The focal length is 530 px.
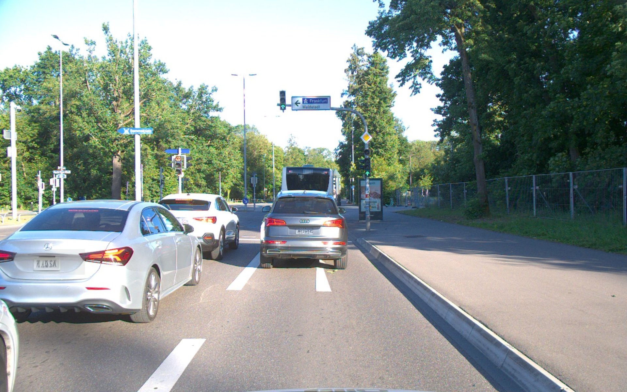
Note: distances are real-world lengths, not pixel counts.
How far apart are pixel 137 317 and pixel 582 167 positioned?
21.1m

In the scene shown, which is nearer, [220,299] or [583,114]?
[220,299]

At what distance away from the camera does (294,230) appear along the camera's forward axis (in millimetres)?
10421

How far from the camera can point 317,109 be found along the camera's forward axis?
2346 cm

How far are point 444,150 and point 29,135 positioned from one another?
5211 cm

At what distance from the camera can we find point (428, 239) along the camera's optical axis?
1633cm

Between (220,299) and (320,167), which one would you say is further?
(320,167)

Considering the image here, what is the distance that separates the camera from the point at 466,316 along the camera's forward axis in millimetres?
6326

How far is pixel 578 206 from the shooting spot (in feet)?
74.7

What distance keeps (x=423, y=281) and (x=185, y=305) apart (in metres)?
3.82

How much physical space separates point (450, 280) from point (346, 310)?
2.30 meters

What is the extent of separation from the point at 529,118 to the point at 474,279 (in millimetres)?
23124

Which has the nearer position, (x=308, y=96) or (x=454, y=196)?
(x=308, y=96)

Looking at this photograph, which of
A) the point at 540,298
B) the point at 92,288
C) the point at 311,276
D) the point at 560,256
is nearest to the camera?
the point at 92,288

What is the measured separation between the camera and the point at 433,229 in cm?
2141

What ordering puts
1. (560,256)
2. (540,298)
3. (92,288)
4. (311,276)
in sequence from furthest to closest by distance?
1. (560,256)
2. (311,276)
3. (540,298)
4. (92,288)

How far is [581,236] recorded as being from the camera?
1432 centimetres

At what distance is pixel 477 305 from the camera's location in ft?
21.8

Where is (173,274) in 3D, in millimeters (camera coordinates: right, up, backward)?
(-2059, -1106, -7480)

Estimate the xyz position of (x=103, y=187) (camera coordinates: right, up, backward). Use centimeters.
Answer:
(-2786, 69, -6817)

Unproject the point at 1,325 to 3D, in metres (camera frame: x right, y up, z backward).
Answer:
(-1.88, -0.75, -3.12)

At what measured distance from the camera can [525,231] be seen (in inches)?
679

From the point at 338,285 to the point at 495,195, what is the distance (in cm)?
2320
